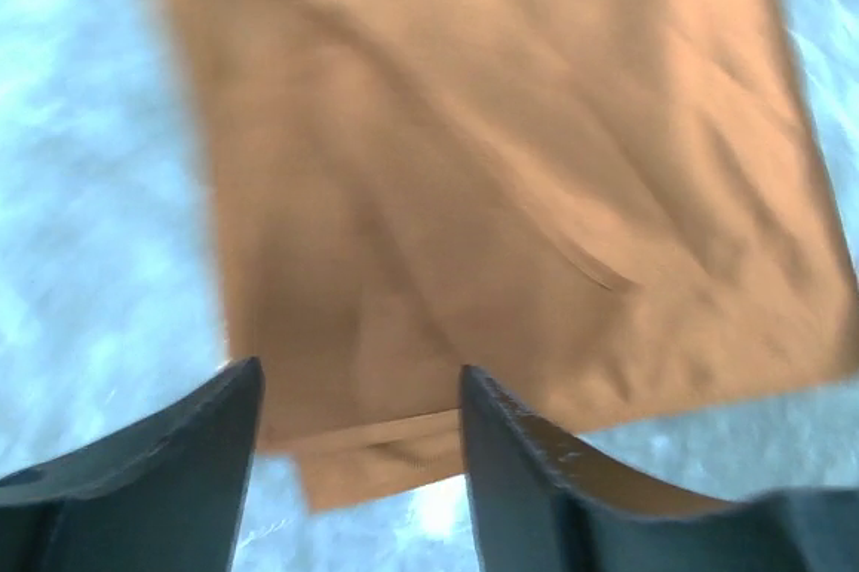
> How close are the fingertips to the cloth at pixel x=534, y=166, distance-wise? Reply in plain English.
The fingertips are 13.3 centimeters from the cloth at pixel x=534, y=166.
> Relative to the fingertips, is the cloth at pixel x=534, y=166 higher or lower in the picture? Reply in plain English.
In the picture, the cloth at pixel x=534, y=166 appears higher than the fingertips.
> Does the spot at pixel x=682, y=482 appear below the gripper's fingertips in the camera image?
Yes.
